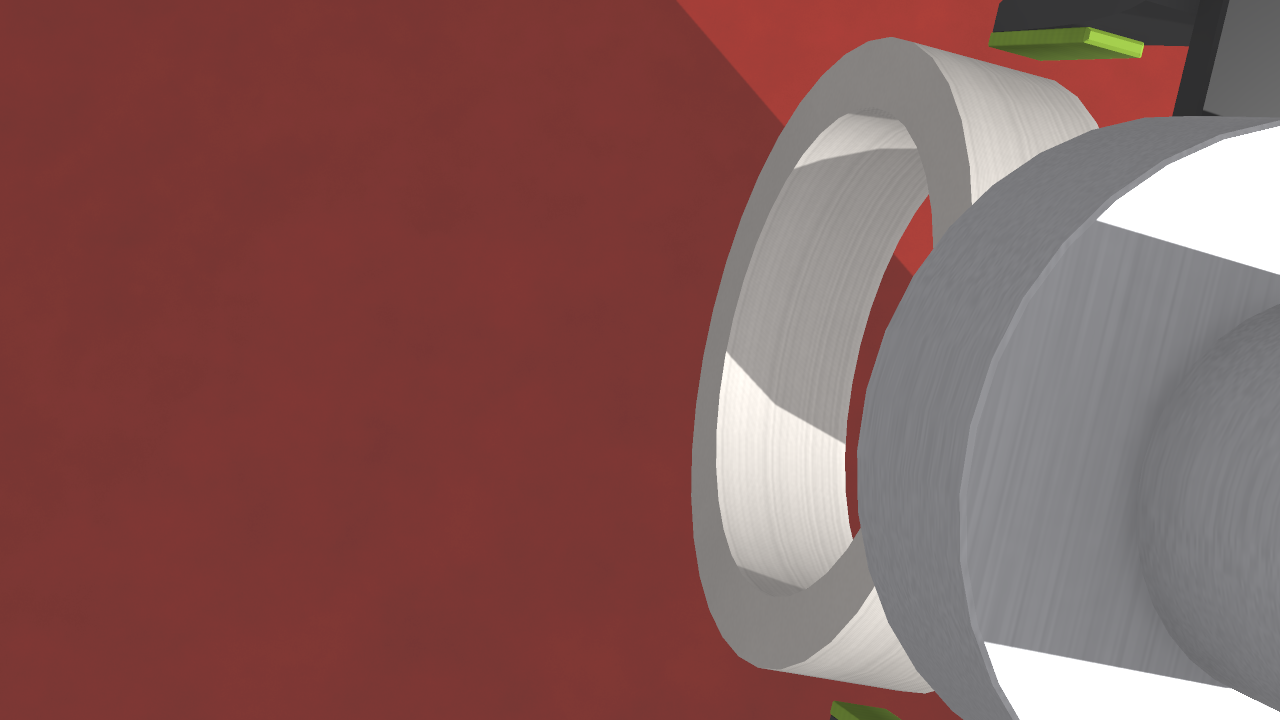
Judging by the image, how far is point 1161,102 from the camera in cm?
125.2

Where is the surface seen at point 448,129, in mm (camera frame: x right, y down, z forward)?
(-113, -136, 1247)

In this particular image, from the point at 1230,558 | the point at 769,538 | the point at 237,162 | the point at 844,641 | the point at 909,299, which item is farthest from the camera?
the point at 237,162

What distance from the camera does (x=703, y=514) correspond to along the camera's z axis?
35.3cm

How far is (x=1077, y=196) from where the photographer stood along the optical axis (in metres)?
0.216

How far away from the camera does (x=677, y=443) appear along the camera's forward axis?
1.212 meters

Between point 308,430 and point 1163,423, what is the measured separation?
103.2 cm

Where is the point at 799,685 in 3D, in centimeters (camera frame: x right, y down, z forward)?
(9.0, 18.3, 118.7)

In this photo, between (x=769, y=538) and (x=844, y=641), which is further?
(x=769, y=538)

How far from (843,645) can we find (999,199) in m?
0.088

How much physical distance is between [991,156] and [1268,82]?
1.93 inches

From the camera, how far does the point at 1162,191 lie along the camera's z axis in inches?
8.33

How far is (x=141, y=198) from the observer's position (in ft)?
4.063

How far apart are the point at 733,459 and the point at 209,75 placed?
958 millimetres

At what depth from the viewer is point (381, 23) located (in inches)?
49.57

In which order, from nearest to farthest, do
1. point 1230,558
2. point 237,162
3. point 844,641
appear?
point 1230,558
point 844,641
point 237,162

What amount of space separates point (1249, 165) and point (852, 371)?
0.155 m

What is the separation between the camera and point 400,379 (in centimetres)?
121.9

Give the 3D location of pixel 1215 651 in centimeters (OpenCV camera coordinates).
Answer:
(5.6, 2.8, 20.6)

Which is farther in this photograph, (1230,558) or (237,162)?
(237,162)

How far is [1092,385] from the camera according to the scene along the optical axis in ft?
0.696

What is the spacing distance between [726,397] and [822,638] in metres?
0.068

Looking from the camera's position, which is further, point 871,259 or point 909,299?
point 871,259
